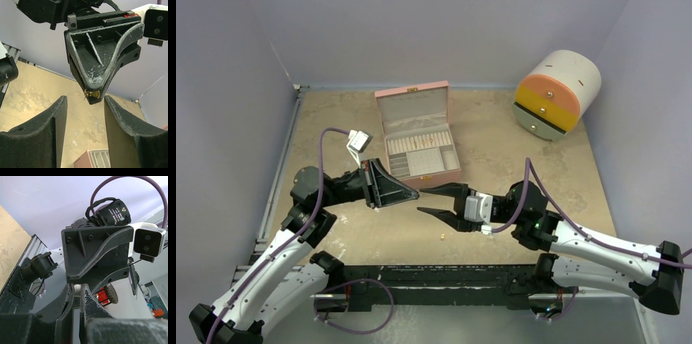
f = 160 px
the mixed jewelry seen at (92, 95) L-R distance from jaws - 0.006 m to the right
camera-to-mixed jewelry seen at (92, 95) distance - 0.149 m
